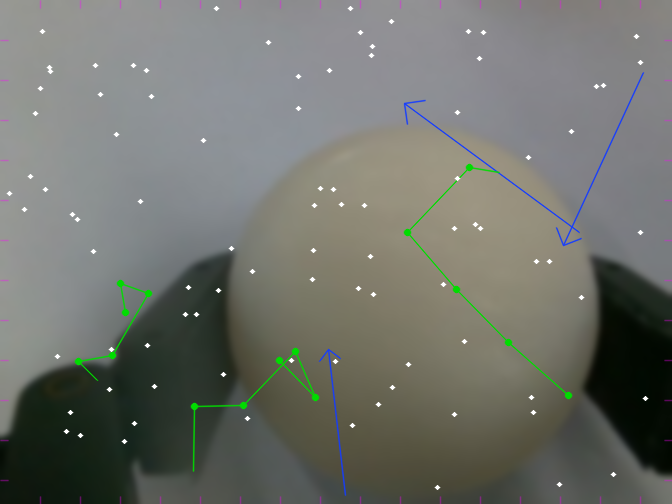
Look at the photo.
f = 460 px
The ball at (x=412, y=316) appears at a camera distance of 6.7 cm.
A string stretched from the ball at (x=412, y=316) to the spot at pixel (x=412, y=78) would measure 7.7 cm.
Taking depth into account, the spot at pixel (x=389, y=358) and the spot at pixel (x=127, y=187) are 8.9 cm apart.
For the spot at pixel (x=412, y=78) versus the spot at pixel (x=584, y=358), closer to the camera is the spot at pixel (x=584, y=358).
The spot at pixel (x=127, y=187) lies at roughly 12.2 cm from the camera.
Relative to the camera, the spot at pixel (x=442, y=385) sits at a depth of 6.6 cm.
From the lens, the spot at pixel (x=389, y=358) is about 6.7 cm away.
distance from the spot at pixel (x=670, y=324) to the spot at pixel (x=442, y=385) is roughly 3.6 cm
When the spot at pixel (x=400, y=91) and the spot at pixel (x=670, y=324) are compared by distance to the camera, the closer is the spot at pixel (x=670, y=324).
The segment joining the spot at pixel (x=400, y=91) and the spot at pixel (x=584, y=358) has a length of 7.9 cm.
